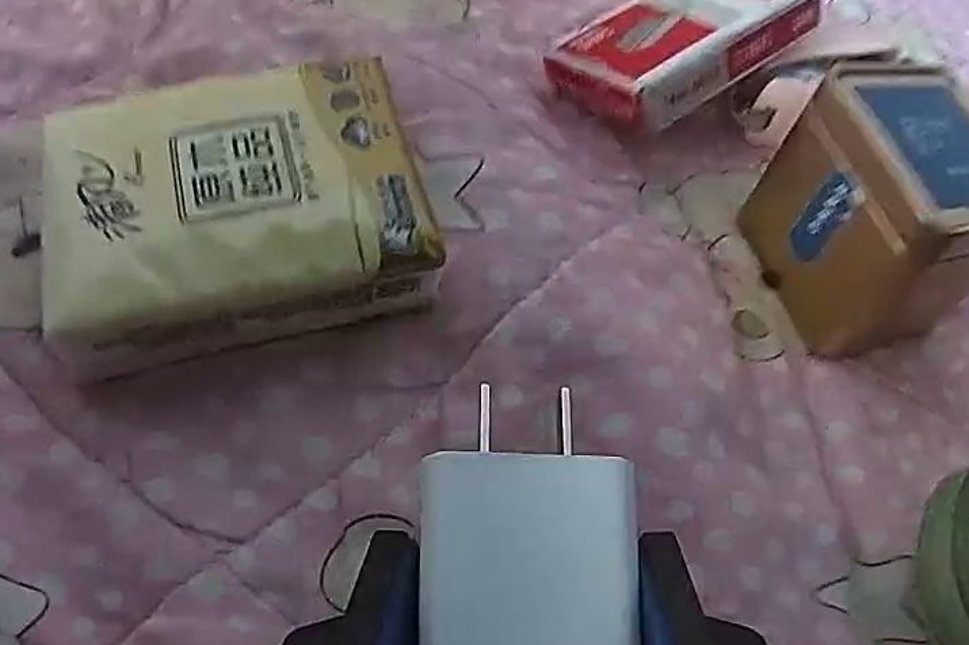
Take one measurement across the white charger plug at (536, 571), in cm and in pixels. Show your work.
Actual size ≈ 2.9 cm
Edge pixels: (419, 571), (638, 571)
Size in pixels = 638 - 419 = 219 px
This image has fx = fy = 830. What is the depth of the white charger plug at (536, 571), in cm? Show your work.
Distance from the camera = focal length × actual size / size in pixels = 830 × 2.9 / 219 = 11.0 cm
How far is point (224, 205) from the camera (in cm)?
14.1
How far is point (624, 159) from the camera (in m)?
0.200
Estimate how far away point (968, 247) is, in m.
0.156
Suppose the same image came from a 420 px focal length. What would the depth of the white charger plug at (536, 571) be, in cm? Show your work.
Distance from the camera = focal length × actual size / size in pixels = 420 × 2.9 / 219 = 5.6 cm
